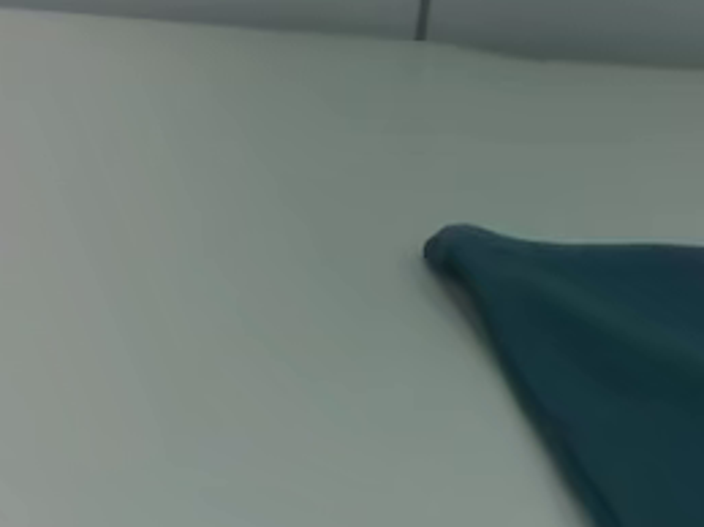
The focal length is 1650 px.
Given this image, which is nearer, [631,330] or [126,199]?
[631,330]

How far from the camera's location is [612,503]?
0.46 m

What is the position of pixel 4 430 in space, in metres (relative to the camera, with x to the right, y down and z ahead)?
(-0.098, 0.047, 0.466)

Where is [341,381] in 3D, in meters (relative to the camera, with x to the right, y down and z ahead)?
(-0.003, 0.037, 0.519)

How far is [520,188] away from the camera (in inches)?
28.09

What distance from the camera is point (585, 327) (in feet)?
1.81

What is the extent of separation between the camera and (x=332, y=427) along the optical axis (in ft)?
1.60

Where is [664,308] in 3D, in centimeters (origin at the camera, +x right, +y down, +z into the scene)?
(11.1, 1.6, 59.1)

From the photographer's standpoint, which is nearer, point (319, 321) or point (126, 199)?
point (319, 321)

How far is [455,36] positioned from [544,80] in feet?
0.24

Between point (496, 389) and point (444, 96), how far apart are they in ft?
1.07

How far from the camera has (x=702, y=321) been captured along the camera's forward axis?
0.58 metres

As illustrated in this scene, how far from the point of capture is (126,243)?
1.989 ft

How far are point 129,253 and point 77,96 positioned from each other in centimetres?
18.5

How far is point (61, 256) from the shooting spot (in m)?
0.59

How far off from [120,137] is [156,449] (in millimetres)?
278

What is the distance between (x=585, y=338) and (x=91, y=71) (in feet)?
1.13

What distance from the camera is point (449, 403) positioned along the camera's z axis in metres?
0.51

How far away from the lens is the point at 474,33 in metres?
0.93

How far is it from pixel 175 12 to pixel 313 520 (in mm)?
518
